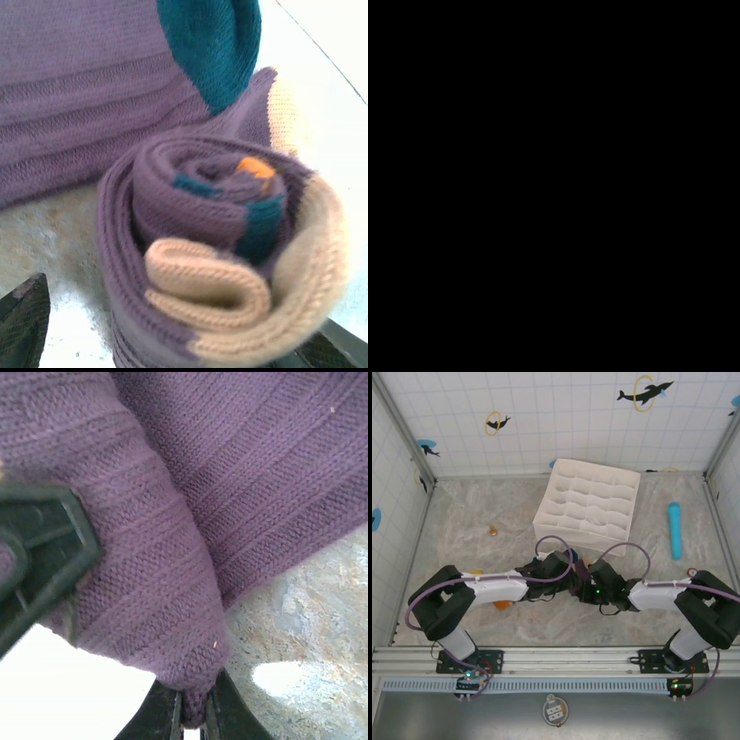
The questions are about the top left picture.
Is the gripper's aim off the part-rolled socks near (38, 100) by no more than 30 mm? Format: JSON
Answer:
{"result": false}
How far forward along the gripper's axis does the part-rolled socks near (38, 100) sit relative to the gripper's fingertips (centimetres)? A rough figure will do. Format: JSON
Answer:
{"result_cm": 4}
